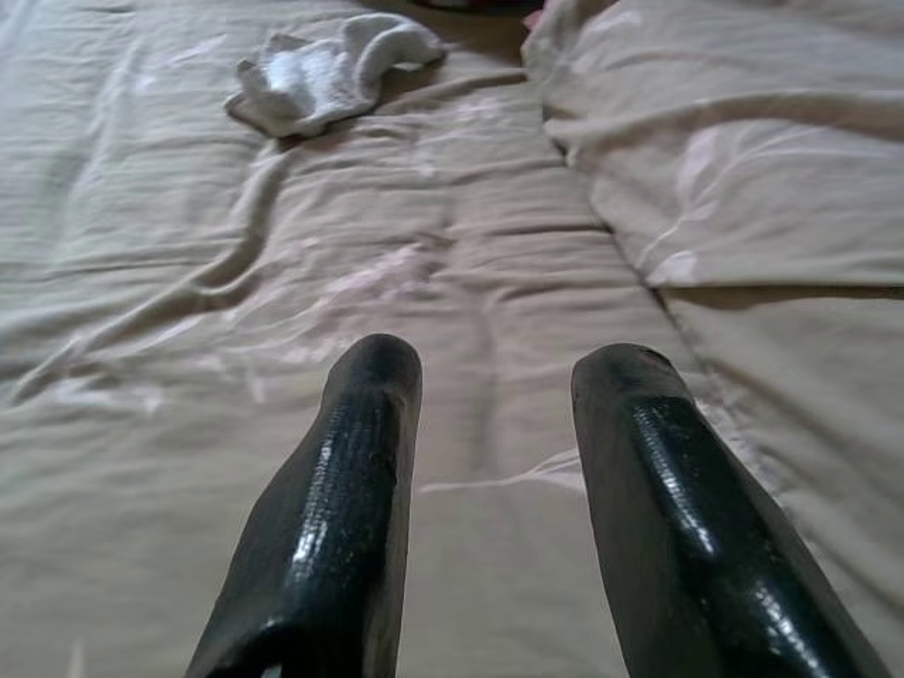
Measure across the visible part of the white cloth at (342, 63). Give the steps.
True size: about 21.8 cm
Endpoints: (229, 114), (426, 27)
Apparent size = sqrt((426 - 229)^2 + (114 - 27)^2) = 215 px
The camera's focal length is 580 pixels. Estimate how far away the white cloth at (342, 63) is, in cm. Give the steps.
Distance = focal length * true size / apparent size = 580 * 21.8 / 215 = 58.8 cm
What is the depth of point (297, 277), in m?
0.39
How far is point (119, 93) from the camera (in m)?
0.55
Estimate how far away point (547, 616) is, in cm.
24.4
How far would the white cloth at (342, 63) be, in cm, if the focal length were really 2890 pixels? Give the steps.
Distance = focal length * true size / apparent size = 2890 * 21.8 / 215 = 293.0 cm
